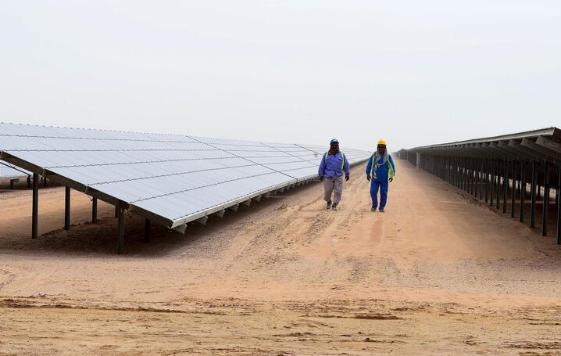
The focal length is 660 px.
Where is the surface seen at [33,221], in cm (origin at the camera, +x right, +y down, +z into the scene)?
(-464, 82, 1224)

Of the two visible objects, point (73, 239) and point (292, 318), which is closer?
point (292, 318)

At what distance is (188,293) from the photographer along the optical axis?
7.57m

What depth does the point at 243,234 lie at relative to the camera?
43.1 feet

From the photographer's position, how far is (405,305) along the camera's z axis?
7.04 metres

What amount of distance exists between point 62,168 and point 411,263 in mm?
5912

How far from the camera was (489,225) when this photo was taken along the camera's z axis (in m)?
14.9

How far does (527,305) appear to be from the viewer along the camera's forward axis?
7125mm

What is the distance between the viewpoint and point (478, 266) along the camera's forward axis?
9.89 m

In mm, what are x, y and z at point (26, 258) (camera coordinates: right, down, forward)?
(-3886, 1234, 10004)

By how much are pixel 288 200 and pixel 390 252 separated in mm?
10290

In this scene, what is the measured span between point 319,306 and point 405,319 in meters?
0.98

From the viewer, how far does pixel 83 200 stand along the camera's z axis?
21.2 meters

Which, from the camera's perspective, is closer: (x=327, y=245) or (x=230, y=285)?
(x=230, y=285)

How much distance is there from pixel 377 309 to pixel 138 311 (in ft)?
8.00

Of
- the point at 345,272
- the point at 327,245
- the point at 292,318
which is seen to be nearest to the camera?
the point at 292,318

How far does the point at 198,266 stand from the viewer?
31.4 feet

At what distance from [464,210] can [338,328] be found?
43.2 feet

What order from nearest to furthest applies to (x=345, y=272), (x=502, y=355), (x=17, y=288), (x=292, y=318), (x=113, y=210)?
1. (x=502, y=355)
2. (x=292, y=318)
3. (x=17, y=288)
4. (x=345, y=272)
5. (x=113, y=210)

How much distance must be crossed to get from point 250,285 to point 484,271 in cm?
359

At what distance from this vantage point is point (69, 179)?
10379 millimetres

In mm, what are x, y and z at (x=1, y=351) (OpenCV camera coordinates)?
(-2166, 1349, 5077)

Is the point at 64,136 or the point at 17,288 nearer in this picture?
the point at 17,288
